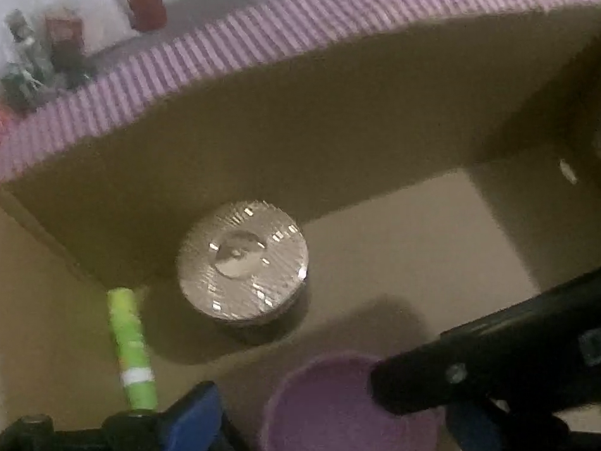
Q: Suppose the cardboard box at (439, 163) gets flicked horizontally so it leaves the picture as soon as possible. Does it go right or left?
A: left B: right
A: B: right
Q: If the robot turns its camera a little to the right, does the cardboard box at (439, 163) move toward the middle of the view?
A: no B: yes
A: B: yes
